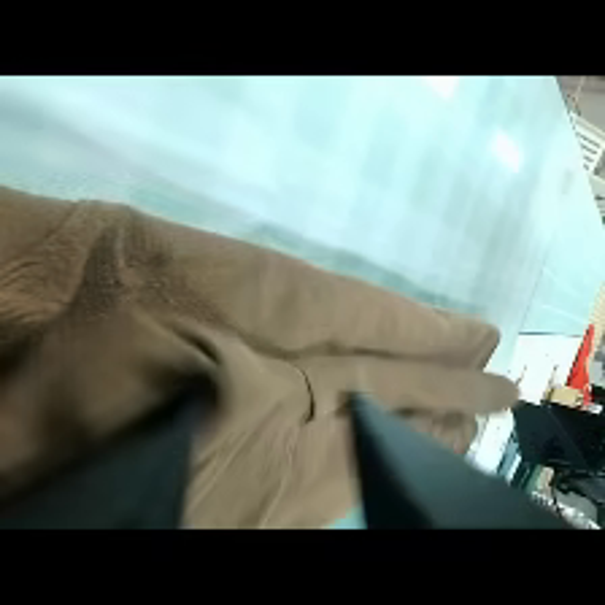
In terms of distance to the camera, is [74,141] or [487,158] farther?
[487,158]

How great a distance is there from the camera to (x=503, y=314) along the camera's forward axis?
0.754 metres

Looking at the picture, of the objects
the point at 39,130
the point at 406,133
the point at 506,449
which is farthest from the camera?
the point at 506,449

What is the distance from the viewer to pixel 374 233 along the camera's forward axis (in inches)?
15.27

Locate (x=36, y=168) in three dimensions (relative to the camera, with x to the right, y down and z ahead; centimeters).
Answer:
(-7.0, -4.1, 18.6)

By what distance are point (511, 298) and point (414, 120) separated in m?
0.435

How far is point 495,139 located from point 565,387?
1.198 metres

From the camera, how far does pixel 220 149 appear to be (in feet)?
0.815

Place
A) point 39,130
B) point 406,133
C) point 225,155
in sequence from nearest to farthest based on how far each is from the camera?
point 39,130 → point 225,155 → point 406,133

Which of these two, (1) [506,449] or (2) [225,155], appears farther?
(1) [506,449]

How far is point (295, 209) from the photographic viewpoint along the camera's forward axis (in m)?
0.307

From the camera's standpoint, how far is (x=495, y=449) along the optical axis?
1.010 metres

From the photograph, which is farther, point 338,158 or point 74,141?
point 338,158

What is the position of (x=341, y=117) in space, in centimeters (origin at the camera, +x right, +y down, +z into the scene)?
(2.9, -9.4, 31.3)

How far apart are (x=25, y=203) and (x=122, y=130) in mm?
45

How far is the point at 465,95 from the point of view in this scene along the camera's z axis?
0.433m

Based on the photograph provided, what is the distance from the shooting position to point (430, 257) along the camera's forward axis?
19.12 inches

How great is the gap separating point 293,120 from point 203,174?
5.8cm

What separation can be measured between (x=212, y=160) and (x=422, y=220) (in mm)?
235

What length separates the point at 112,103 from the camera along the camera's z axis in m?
0.200

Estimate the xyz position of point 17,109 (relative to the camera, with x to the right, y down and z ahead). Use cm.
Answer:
(-7.1, -5.5, 17.5)

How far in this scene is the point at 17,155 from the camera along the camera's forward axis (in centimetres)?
17.9

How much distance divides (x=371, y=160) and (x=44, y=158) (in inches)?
8.17
